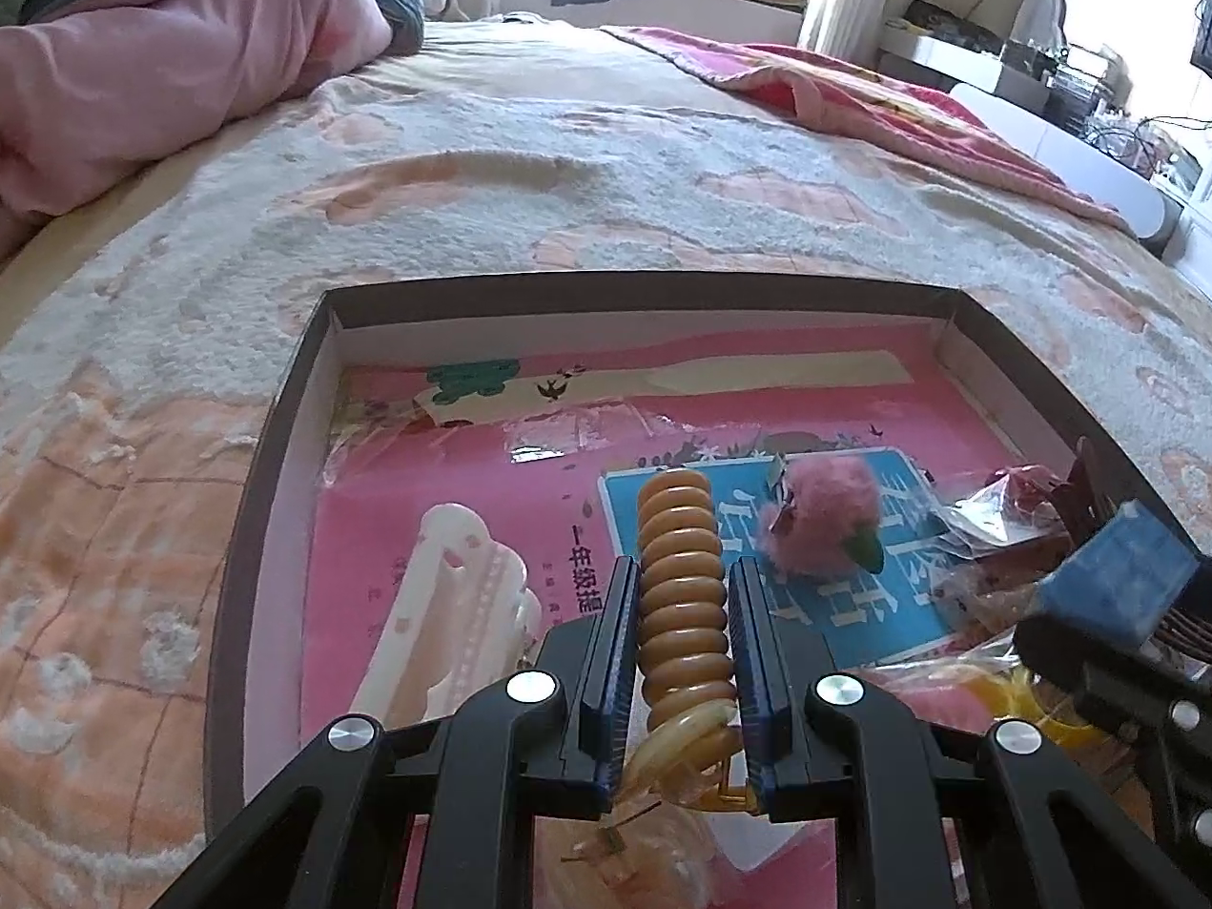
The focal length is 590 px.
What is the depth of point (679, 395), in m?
0.230
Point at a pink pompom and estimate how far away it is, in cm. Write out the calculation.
Location: (822, 522)
Opposite edges: (820, 453), (823, 581)
Span in pixels = sqrt((823 - 820)^2 + (581 - 453)^2) = 128 px
Physical span: about 3.6 cm
Distance = focal length * physical span / span in pixels = 590 * 3.6 / 128 = 16.6 cm
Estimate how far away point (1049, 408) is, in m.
0.233
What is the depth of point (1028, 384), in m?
0.244
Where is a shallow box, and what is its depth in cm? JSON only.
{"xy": [274, 441], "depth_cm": 13.6}
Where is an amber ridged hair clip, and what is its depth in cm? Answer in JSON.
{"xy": [679, 574], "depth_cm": 11.3}
